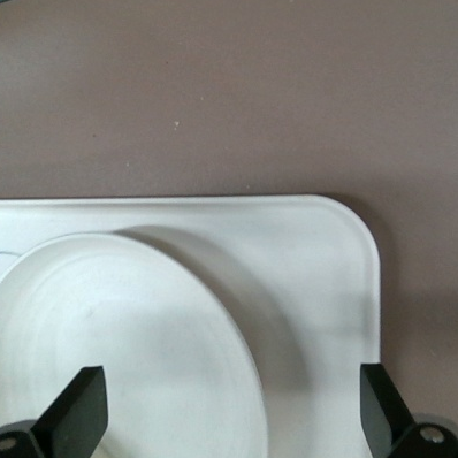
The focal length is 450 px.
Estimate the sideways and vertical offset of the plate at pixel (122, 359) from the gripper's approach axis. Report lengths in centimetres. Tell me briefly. Go 7.3 cm to the left and 4.1 cm down.
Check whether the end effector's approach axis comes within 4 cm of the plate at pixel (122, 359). No.
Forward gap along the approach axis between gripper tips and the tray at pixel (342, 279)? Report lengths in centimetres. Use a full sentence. The approach-axis offset between the TCP and the tray at pixel (342, 279) is 5.9 cm.
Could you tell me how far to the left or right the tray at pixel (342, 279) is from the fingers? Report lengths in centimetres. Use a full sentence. For the fingers to line up with the tray at pixel (342, 279), the hand should shift 5.1 cm to the right.
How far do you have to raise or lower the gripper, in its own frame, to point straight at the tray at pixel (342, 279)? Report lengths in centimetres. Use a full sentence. In the tool frame, the up-or-down offset from the tool line to the tray at pixel (342, 279) is 2.0 cm up.
